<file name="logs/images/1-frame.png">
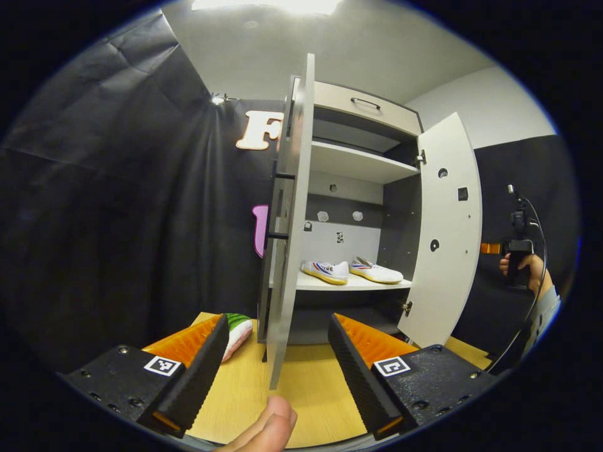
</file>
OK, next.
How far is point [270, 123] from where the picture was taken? 100cm.
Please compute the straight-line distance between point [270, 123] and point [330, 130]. 49cm.
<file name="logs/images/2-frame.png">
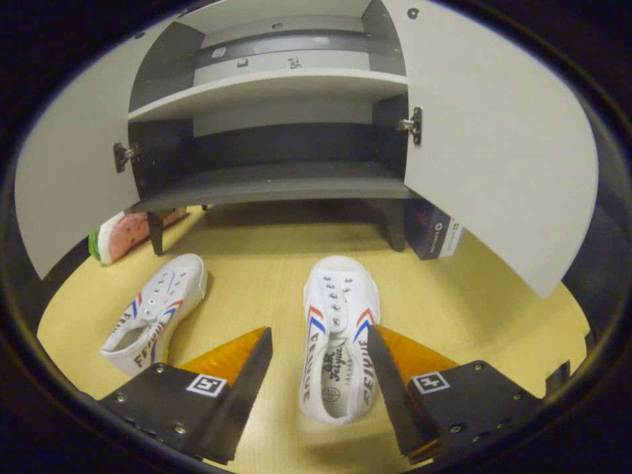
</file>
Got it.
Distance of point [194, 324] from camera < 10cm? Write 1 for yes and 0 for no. 0
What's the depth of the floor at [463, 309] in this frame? 22cm.
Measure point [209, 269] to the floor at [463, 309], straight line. 40cm.
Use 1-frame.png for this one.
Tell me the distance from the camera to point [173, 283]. 70cm.
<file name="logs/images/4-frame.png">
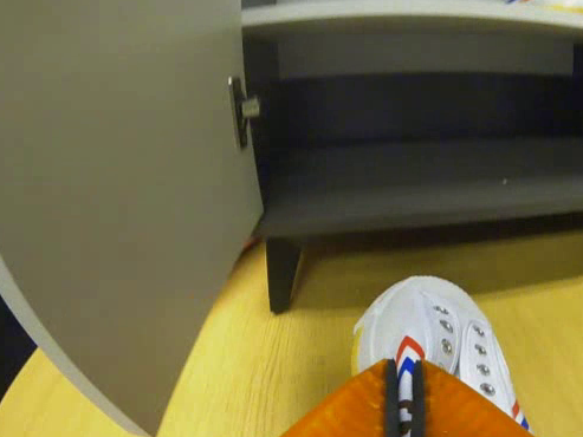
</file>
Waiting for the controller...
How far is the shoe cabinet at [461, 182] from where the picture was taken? 38cm.
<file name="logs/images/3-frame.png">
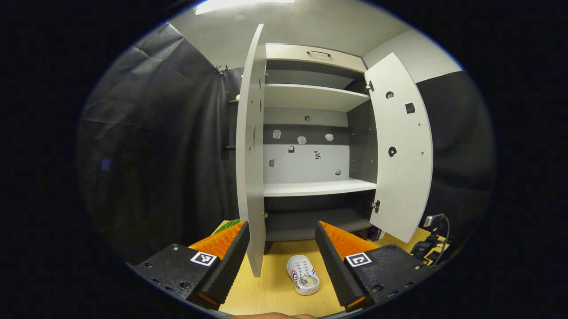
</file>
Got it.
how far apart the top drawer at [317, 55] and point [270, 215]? 91cm.
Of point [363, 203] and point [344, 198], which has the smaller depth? Point [363, 203].
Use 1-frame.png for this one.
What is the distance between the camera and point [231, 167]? 93cm.
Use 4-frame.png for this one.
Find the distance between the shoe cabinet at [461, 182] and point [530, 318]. 19cm.
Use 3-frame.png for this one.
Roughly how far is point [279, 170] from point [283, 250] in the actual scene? 43cm.
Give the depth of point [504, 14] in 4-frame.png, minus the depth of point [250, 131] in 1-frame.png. -74cm.
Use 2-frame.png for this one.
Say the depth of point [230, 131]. 45cm.
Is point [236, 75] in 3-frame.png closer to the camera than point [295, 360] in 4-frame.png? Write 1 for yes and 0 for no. 0
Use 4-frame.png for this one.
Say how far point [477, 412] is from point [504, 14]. 33cm.
